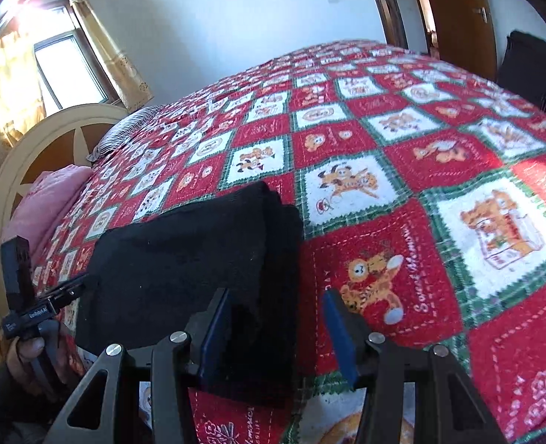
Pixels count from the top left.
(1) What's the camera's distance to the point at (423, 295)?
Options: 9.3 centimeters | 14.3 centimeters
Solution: 9.3 centimeters
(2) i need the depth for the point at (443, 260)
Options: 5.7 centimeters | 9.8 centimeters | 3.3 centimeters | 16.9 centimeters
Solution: 9.8 centimeters
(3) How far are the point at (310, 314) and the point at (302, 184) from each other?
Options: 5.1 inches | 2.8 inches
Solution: 5.1 inches
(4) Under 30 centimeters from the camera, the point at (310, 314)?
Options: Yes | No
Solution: Yes
